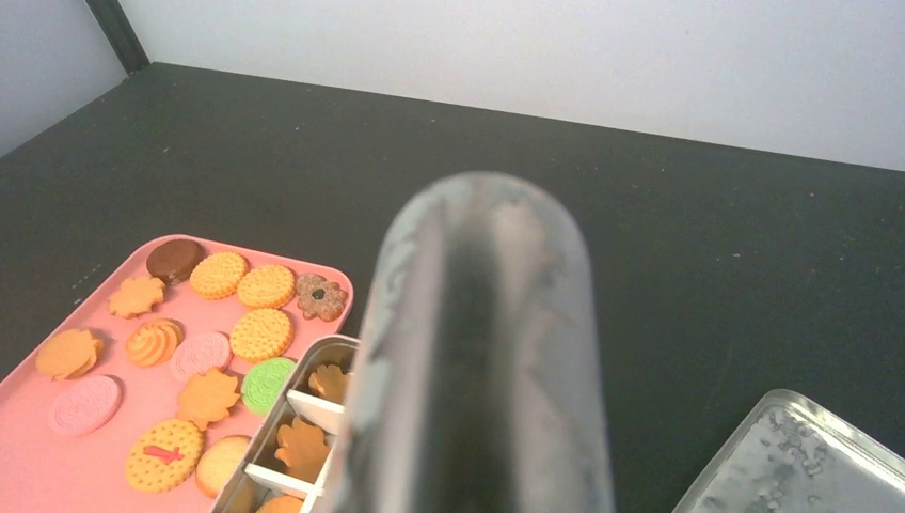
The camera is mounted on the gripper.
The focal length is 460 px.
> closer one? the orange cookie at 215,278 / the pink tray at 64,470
The pink tray
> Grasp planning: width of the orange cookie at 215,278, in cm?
4.6 centimeters
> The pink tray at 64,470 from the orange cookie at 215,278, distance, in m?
0.164 meters
